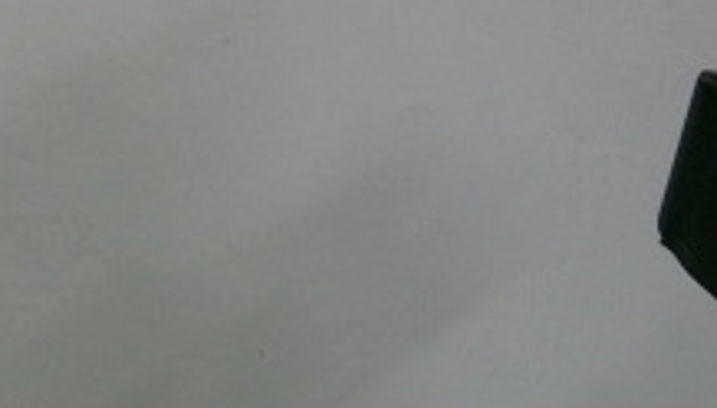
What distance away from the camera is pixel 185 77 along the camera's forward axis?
0.619 ft

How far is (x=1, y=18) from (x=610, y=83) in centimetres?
17.5

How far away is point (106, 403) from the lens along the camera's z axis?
0.490 ft

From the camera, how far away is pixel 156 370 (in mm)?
154

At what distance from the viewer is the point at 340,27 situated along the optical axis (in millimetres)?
206

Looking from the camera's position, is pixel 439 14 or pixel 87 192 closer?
pixel 87 192

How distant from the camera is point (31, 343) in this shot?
0.15 m

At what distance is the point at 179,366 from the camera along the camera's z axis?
0.510ft

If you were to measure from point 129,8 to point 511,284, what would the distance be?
12.7cm

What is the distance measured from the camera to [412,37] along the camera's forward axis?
0.688ft

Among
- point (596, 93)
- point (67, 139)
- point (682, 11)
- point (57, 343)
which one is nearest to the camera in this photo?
point (57, 343)

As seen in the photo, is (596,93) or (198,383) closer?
(198,383)

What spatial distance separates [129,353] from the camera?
0.507 ft

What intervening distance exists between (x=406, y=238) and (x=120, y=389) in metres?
0.08

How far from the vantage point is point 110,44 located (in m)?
0.19

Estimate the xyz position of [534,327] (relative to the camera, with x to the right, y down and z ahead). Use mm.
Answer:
(41, 29, 177)

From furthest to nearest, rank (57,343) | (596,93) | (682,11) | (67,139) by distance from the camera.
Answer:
(682,11), (596,93), (67,139), (57,343)

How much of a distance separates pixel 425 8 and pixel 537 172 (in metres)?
0.06

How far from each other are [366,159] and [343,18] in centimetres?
4.8

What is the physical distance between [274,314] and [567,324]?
7.0 centimetres

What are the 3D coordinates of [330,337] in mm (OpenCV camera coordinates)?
(-7, 30, 166)

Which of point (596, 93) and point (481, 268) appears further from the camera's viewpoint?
point (596, 93)

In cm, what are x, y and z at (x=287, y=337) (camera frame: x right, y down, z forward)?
(-1.7, 3.0, 16.4)
